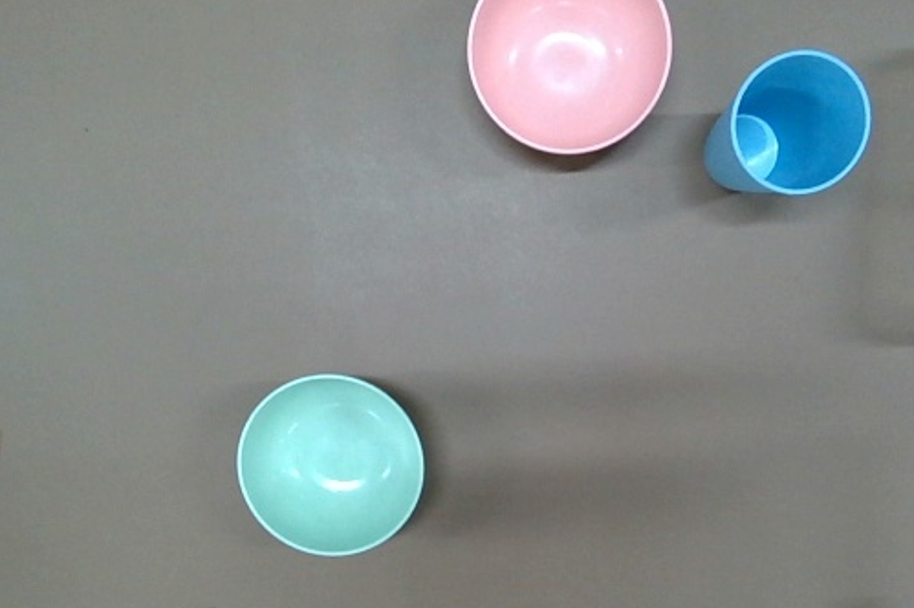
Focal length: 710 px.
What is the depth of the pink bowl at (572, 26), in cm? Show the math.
True size ≈ 13.5 cm
Edge pixels: (467, 47), (671, 47)
Size in the image = 671 - 467 = 204 px
Depth = focal length * true size / size in the image = 710 * 13.5 / 204 = 47.0 cm
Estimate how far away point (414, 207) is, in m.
0.534
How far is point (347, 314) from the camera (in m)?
0.547
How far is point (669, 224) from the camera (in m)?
0.531
